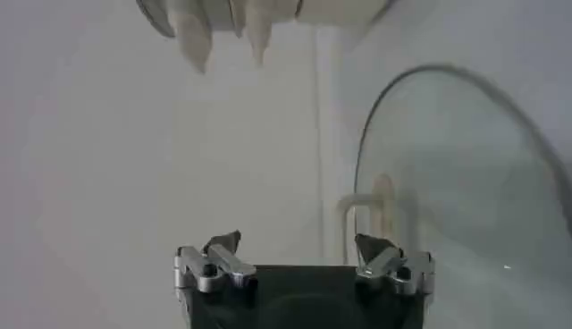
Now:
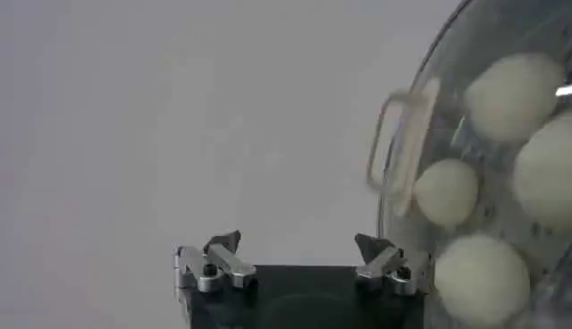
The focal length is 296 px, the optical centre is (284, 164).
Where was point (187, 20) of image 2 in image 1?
out of view
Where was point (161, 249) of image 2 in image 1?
[41, 181]
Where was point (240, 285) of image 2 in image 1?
on the gripper
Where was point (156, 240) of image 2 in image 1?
[32, 173]
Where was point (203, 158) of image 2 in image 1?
[46, 70]
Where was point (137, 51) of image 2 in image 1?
out of view
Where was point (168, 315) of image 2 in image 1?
[75, 243]
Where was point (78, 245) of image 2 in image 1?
out of view
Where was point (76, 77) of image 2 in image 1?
out of view
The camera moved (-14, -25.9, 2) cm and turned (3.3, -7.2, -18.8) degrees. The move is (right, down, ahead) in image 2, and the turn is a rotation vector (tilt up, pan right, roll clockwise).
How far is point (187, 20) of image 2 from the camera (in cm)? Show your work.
Match in image 1: out of view, so can't triangulate
Estimated depth ≈ 57.4 cm
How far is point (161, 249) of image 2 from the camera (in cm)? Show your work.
Match in image 1: (41, 181)
Lens distortion: small
Corrected for the turn = (41, 181) rotated by (-3.3, 7.2, 18.8) degrees = (102, 129)
Parallax in y = 129 - 249 = -120 px
Pixels from centre = 129 - 164 = -35 px
Depth = (focal length · move down - pixels from centre · move ahead) / parallax = (296 · (-25.9) - (-35) · 2) / (-120) = (-7666.4 - (-70)) / (-120) = -7596.4 / (-120) = 63.3 cm
